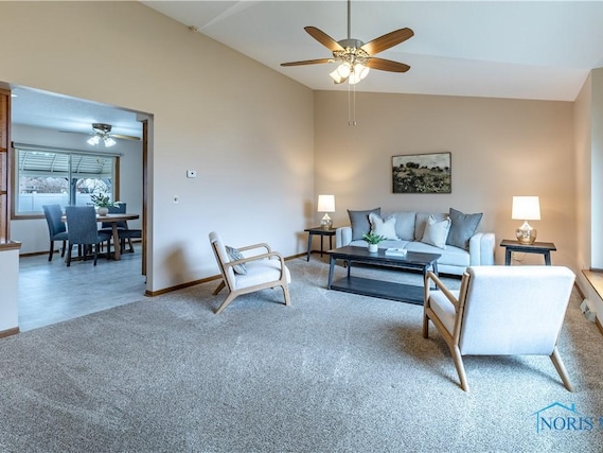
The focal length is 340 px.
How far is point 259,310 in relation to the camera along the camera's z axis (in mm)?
3655

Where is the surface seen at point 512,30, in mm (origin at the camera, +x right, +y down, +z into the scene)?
(2049, -1903, 3275)

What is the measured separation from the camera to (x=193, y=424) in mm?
1872

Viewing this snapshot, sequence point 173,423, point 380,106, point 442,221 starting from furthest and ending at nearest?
point 380,106 → point 442,221 → point 173,423

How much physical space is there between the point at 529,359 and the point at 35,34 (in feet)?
16.3

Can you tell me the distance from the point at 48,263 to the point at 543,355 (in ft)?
24.0

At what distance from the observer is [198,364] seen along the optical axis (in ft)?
8.26

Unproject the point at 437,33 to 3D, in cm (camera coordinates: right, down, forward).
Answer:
(142, -201, 354)

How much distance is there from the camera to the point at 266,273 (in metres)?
3.83

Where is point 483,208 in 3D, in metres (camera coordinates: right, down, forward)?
(2.87, -0.28, 5.32)

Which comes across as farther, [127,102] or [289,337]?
[127,102]

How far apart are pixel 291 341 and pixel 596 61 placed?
4.10 metres

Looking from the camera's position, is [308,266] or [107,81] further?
[308,266]

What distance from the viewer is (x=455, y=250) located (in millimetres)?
4851

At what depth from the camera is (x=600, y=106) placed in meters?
3.52

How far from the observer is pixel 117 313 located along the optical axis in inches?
141

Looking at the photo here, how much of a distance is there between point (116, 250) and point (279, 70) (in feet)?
14.6

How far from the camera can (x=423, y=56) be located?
4032 mm

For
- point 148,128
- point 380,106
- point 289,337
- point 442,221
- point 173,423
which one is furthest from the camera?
point 380,106

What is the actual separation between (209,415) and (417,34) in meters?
3.92

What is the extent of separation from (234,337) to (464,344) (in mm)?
1817

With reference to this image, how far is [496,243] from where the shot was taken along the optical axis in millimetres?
5241

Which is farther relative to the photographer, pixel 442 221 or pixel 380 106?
pixel 380 106
